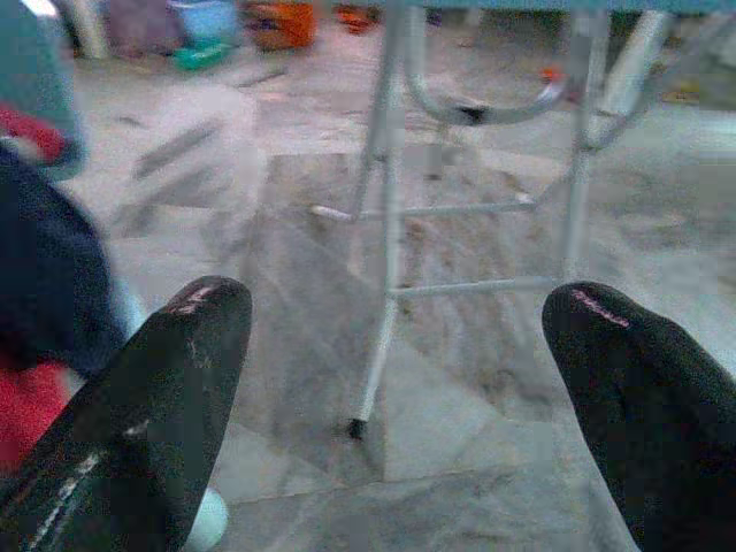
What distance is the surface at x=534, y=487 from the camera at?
0.77 metres
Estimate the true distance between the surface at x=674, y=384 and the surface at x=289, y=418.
0.82 metres
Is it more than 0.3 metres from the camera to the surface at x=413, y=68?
yes
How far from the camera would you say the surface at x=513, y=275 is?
1.07 metres
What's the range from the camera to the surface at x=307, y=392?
0.86 metres
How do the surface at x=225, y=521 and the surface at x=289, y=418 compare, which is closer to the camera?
the surface at x=225, y=521
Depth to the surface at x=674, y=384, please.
0.06 metres
